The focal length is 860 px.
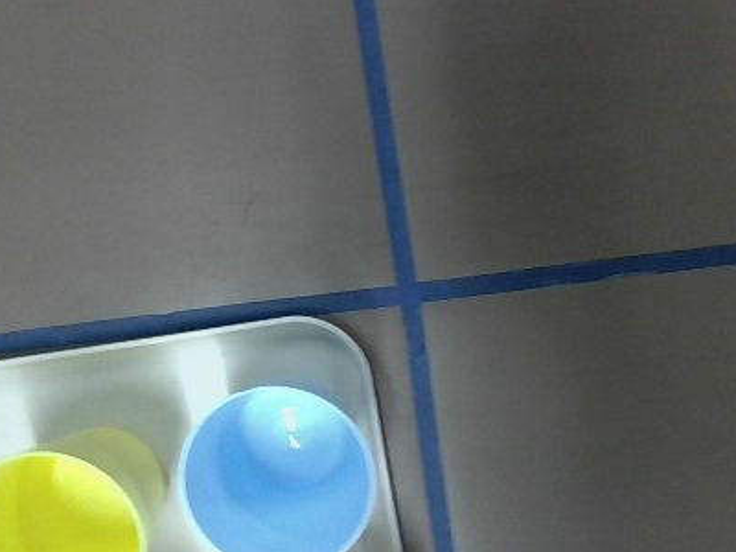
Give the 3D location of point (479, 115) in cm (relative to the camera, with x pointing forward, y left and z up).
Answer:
(41.1, -5.2, 7.6)

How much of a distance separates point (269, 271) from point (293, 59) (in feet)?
0.327

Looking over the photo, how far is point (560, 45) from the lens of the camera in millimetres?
407

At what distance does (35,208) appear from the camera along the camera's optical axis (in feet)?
1.366

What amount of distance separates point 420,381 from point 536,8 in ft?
0.603

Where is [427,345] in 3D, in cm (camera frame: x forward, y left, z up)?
(42.0, -2.9, -3.4)

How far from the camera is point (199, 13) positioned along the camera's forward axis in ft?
1.338

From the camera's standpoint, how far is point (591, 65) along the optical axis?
0.408m

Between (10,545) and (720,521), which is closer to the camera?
(10,545)

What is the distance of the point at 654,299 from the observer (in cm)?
41.7

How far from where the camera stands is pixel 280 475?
39.1 centimetres

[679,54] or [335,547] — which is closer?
[335,547]

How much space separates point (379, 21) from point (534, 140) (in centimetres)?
9.1

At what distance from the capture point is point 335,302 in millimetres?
418

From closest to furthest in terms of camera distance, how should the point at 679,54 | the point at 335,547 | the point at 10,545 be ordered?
the point at 335,547, the point at 10,545, the point at 679,54

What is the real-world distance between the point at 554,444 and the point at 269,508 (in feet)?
0.485

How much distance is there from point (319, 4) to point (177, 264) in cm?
13.9

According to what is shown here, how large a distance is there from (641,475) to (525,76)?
0.669ft

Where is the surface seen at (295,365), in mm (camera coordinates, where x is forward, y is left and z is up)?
(414, 35, -43)

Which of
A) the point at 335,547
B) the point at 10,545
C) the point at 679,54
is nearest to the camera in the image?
the point at 335,547

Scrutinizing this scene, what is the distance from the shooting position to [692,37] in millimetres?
407

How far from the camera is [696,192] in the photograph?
1.354 ft
